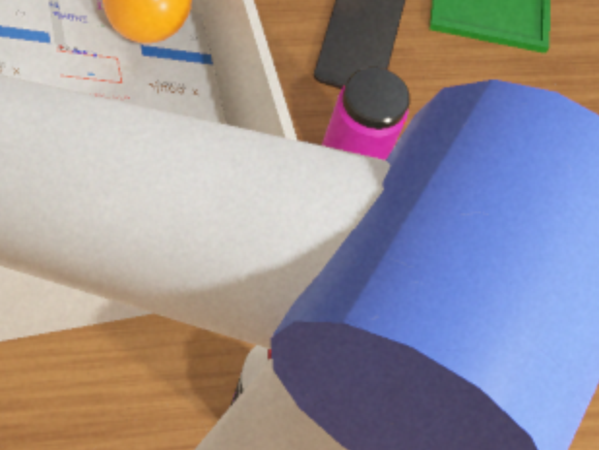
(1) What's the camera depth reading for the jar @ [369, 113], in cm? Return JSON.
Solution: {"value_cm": 95.6}
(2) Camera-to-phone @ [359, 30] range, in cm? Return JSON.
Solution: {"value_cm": 113.8}
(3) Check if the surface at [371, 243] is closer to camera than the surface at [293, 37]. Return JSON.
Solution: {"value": true}
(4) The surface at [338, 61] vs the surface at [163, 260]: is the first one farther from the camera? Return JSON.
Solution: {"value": true}
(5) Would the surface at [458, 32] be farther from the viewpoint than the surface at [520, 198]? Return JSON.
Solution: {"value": true}
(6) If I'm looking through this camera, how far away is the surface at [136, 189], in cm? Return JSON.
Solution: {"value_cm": 30.0}
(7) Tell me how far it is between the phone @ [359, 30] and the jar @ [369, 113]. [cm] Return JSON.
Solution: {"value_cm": 20.9}
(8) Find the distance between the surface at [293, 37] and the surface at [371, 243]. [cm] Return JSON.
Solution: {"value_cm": 88.3}
